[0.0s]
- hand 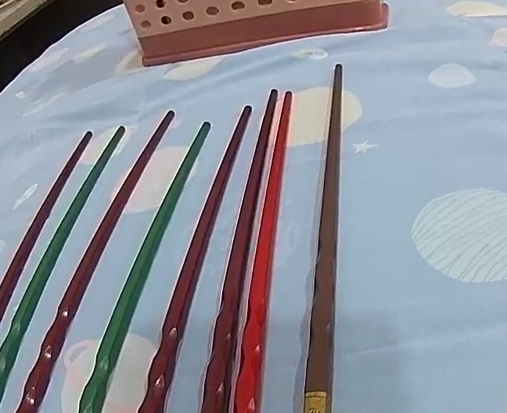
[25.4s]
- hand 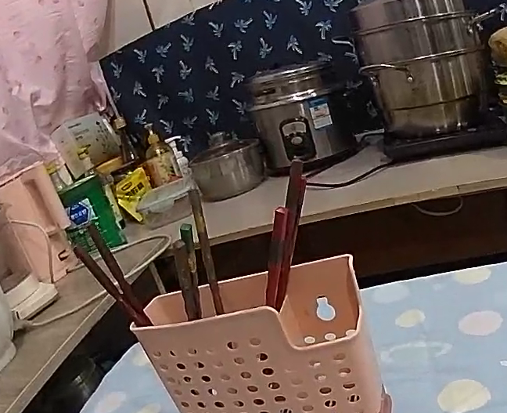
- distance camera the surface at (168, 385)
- About 15.7 in
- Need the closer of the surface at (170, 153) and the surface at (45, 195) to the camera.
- The surface at (45, 195)
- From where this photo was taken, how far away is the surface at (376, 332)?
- About 20.0 in
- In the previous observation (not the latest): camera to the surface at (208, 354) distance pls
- About 6.0 in
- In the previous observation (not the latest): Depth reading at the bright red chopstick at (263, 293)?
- About 6.4 in
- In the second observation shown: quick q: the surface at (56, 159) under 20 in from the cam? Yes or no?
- No
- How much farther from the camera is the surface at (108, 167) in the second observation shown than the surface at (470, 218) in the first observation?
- 48.6 in
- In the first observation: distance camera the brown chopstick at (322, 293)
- About 6.2 in
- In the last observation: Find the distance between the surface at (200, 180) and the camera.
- About 47.6 in
